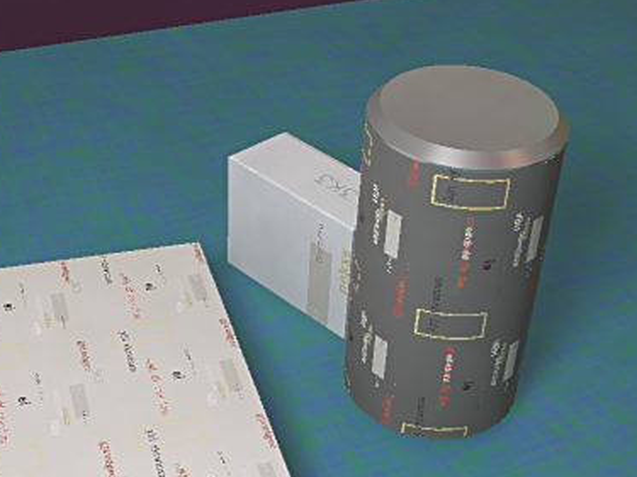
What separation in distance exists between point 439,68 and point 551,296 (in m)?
0.14

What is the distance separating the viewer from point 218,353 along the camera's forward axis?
0.41 m

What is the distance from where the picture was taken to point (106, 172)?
1.830ft

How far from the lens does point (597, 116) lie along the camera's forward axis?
2.070 feet

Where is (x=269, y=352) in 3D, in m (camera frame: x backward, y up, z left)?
(-0.456, -0.045, 0.019)

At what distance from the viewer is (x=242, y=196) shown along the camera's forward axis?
0.48m

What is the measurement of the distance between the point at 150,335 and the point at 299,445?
0.07 m

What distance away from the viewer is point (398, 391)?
15.98 inches

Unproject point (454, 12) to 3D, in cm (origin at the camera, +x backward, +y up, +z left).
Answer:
(-73.4, 14.3, -8.6)

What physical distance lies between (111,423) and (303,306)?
0.12 meters

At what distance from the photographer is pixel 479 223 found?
1.183ft

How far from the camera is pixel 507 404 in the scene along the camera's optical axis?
16.61 inches

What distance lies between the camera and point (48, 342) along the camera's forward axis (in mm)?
412
